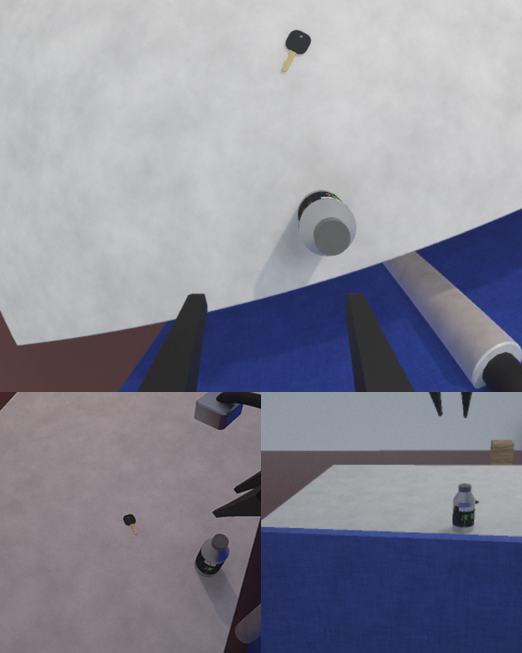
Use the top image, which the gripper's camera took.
i need the depth for pixel 313,113
[mm] Tell me briefly.

Looking through the camera, pixel 313,113 is about 375 mm away.

The key located at 295,46 vs the bottle located at 326,224: is the first one nearer the camera?

No

For this image, determine the depth of pixel 162,148. [mm] Tell me briefly.

The camera depth at pixel 162,148 is 395 mm.

How far do you reckon the key located at 295,46 is from the bottle located at 326,224? [mm] Answer in a sentence.

The 3D distance between the key located at 295,46 and the bottle located at 326,224 comes to 209 mm.

What's the distance from my viewpoint to pixel 413,119? [mm] Tell me briefly.

Pixel 413,119 appears at a camera distance of 365 mm.

